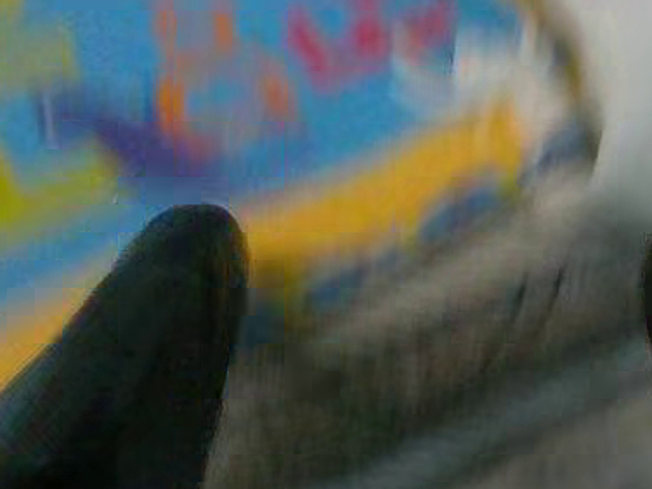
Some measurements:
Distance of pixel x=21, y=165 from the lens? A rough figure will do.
12 centimeters.
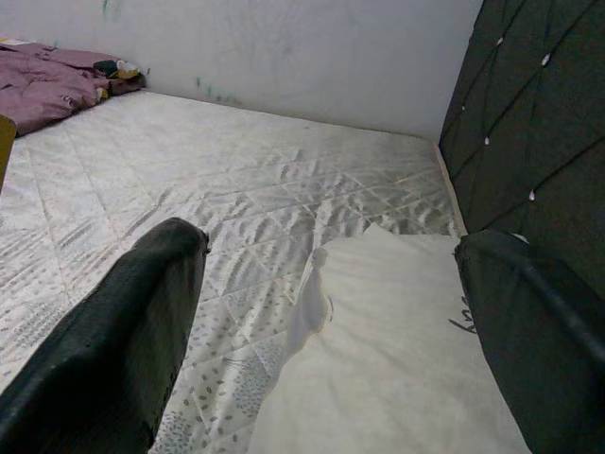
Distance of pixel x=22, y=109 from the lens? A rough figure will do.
104 centimeters.
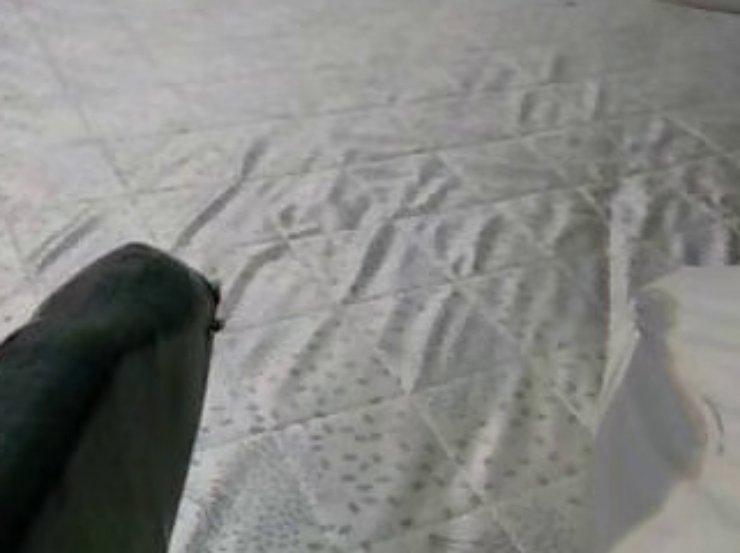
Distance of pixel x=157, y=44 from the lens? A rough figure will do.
103 centimeters.
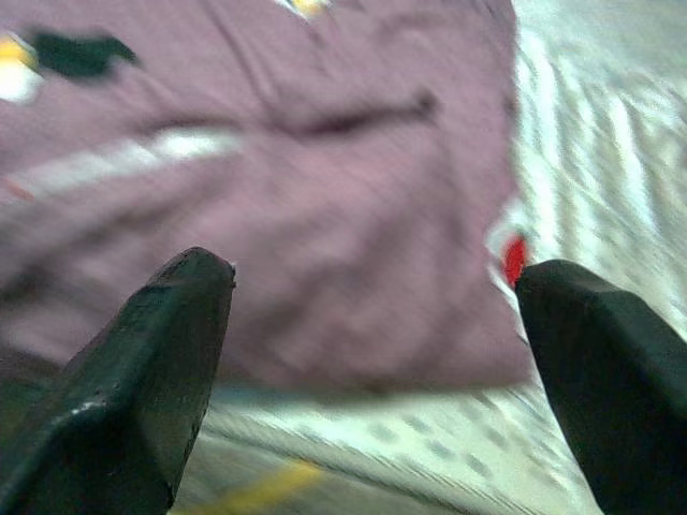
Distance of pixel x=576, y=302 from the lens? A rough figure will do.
8 centimeters.
